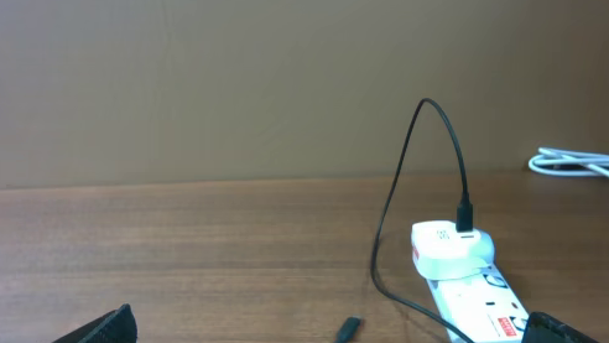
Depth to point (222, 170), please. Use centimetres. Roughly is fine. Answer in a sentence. As far as I can tell, point (222, 170) is 64 centimeters from the camera.
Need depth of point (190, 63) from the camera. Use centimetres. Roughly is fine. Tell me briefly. Along the camera's viewing axis, point (190, 63) is 58 centimeters out.
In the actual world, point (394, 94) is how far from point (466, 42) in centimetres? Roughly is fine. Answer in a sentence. A straight line from point (394, 94) to point (466, 42) would be 12 centimeters long.
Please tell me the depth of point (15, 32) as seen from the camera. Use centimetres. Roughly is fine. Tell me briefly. The photo places point (15, 32) at a depth of 58 centimeters.
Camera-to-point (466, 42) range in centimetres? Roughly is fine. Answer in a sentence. In this image, the depth of point (466, 42) is roughly 54 centimeters.
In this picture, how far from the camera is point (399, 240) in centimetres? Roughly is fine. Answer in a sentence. In this image, the depth of point (399, 240) is roughly 45 centimeters.
